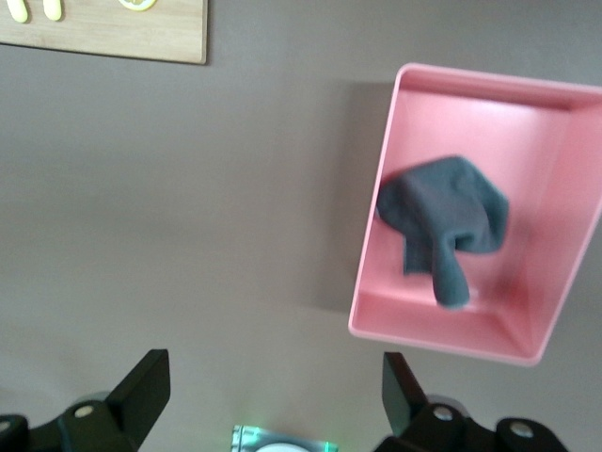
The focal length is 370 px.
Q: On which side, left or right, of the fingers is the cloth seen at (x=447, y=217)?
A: right
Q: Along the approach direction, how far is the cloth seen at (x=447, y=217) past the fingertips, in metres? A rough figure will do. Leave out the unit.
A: 0.28
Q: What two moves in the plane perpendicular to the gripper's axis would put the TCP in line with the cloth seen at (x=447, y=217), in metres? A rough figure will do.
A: 0.19 right and 0.04 up
